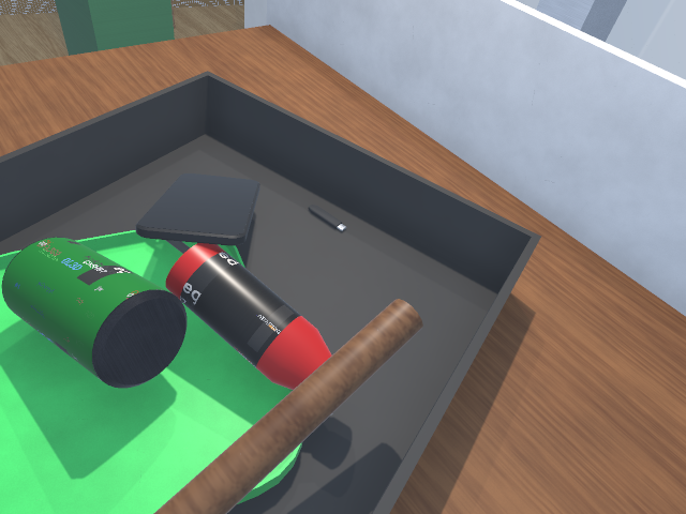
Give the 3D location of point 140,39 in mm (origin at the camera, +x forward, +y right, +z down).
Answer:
(2195, -907, -979)

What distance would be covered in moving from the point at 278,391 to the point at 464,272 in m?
0.230

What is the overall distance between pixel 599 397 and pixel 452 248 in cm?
18.4

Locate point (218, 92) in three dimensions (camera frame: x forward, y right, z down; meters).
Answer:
(0.553, -0.141, -0.186)

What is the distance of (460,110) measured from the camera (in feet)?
2.029

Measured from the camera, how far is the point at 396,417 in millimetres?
373

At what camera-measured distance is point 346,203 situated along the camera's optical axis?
538 mm

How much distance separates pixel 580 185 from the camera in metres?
0.535

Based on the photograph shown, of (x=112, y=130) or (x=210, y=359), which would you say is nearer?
(x=210, y=359)

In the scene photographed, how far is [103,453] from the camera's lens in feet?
1.036

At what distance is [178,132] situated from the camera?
55.2 centimetres

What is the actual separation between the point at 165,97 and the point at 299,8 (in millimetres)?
372

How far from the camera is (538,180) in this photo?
57.2 cm

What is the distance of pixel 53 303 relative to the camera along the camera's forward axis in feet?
0.998

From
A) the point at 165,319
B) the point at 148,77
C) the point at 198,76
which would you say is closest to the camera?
the point at 165,319

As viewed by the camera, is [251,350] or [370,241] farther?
[370,241]

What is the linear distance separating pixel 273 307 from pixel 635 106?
1.285ft

